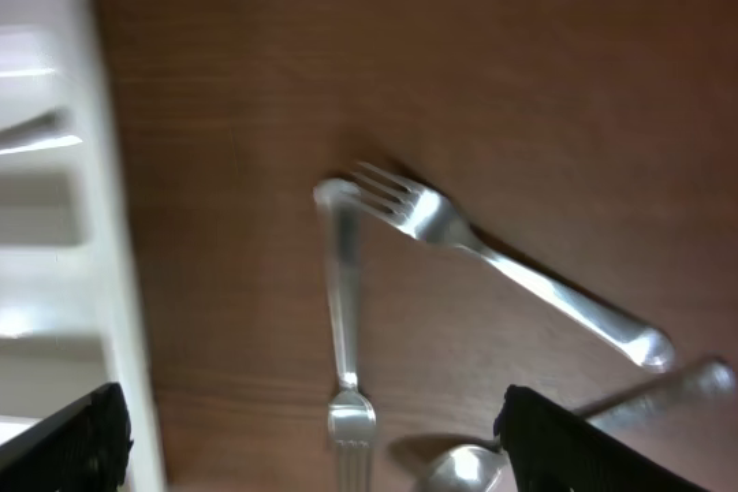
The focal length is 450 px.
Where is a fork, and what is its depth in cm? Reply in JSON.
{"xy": [406, 204], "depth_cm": 23.2}
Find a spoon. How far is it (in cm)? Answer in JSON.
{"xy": [468, 469], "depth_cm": 26.3}
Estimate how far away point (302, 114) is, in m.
0.229
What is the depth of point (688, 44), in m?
0.195
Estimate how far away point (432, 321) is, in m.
0.247
